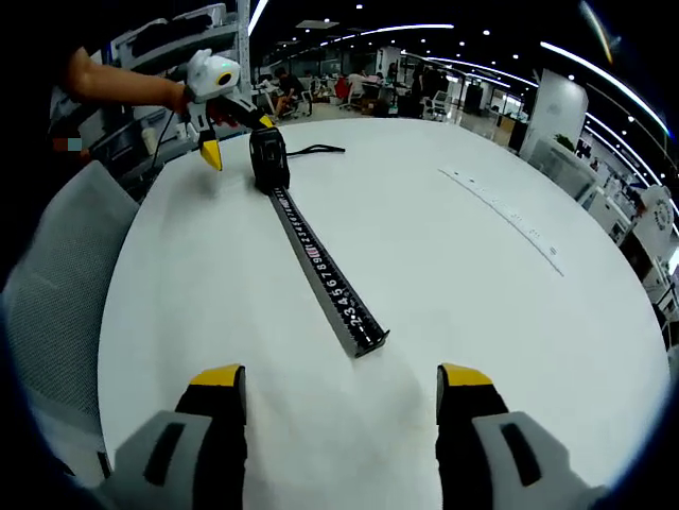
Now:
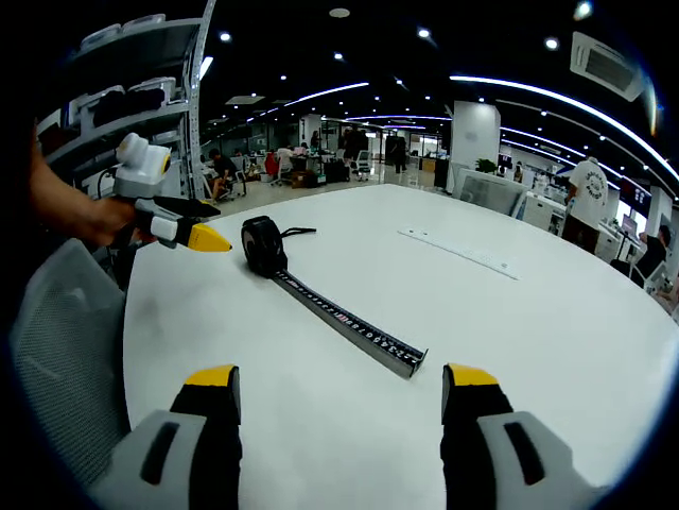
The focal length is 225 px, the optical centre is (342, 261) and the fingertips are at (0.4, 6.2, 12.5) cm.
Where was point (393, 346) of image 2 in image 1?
[351, 308]
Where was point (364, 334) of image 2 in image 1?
[326, 280]
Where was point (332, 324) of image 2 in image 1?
[300, 258]
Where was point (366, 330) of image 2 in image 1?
[331, 276]
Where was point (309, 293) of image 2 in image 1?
[295, 216]
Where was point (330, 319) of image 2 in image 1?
[300, 251]
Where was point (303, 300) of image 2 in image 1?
[286, 223]
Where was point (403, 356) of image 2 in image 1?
[357, 326]
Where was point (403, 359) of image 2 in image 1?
[354, 331]
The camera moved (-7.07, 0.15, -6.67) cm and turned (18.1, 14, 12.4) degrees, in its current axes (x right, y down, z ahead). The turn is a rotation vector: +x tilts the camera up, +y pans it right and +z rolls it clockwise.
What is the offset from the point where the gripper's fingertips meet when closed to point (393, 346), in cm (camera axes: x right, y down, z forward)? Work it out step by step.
In image 1: (351, 308)
Lens distortion: small
With the camera's turn undone = (351, 308) rotated by (-18.1, -14, -12.4) degrees = (313, 394)
Disparity in x = 313 - 393 = -80 px
Pixels from centre = 313 - 342 = -29 px
Depth = (focal length * move right - pixels from centre * move ahead) / disparity = (225 * (-7.07) - (-29) * (-6.67)) / (-80) = (-1590.75 - 193.43) / (-80) = -1784.18 / (-80) = 22.3 cm
Right of the camera ~ 5.3 cm
Down from the camera ~ 9.0 cm
Offset = (right, down, depth) - fingertips = (5.3, 9.0, 22.3) - (0.4, 6.2, 12.5) = (4.9, 2.8, 9.8) cm
If I closed now, would that point be between the fingertips? no
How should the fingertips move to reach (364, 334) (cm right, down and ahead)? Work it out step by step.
In image 1: (326, 280)
Lens distortion: small
With the camera's turn undone = (326, 280) rotated by (-18.1, -14, -12.4) degrees = (278, 369)
Disparity in x = 278 - 364 = -86 px
Pixels from centre = 278 - 342 = -64 px
Depth = (focal length * move right - pixels from centre * move ahead) / disparity = (225 * (-7.07) - (-64) * (-6.67)) / (-86) = (-1590.75 - 426.88) / (-86) = -2017.63 / (-86) = 23.5 cm
Right of the camera ~ 2.3 cm
Down from the camera ~ 7.8 cm
Offset = (right, down, depth) - fingertips = (2.3, 7.8, 23.5) - (0.4, 6.2, 12.5) = (1.9, 1.6, 11.0) cm
If I closed now, would that point be between the fingertips? no
